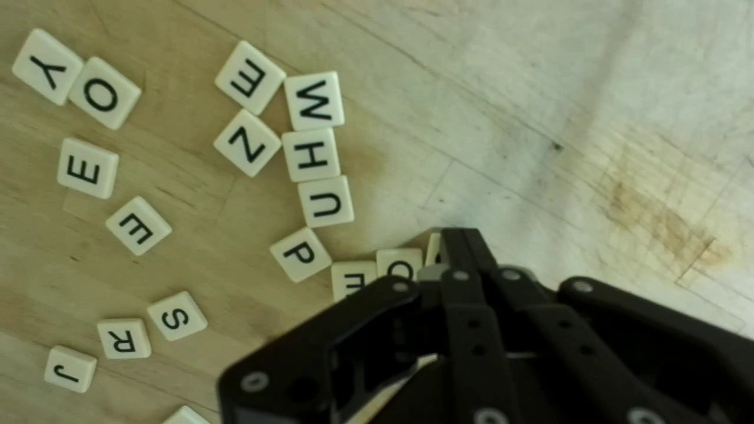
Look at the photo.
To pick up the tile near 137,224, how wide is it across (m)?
Roughly 0.019 meters.

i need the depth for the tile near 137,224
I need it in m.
Roughly 0.169 meters.

